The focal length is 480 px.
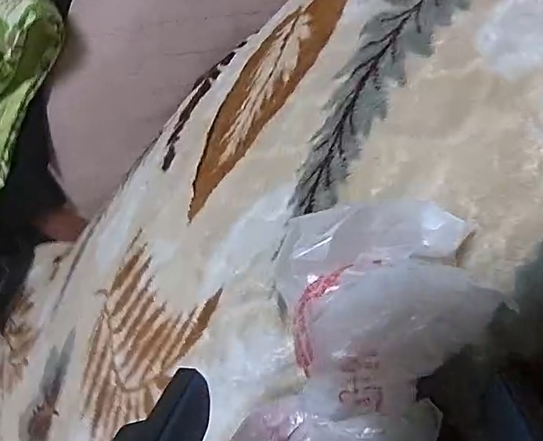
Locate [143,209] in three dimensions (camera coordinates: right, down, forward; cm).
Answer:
(-9.7, -0.9, 35.6)

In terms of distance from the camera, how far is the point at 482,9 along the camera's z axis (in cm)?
16.4

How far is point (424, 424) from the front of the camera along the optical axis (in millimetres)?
101

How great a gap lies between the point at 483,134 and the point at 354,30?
0.126m

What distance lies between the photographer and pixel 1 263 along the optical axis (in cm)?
55.7

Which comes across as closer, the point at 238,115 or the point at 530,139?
the point at 530,139

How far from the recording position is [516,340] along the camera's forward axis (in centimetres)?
10.2

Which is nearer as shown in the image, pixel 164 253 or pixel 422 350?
pixel 422 350

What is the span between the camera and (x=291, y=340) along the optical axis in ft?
0.548

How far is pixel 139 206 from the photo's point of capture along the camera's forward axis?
0.367m

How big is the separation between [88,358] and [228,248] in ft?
0.537

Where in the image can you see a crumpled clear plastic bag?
(360, 348)

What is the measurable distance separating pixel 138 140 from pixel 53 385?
0.251 metres

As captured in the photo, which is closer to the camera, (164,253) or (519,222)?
(519,222)

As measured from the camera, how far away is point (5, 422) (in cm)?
46.7

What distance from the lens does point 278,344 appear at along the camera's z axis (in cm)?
17.2

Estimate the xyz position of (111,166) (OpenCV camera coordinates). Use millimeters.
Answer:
(-174, -59, 500)

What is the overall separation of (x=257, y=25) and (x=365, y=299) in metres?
0.364
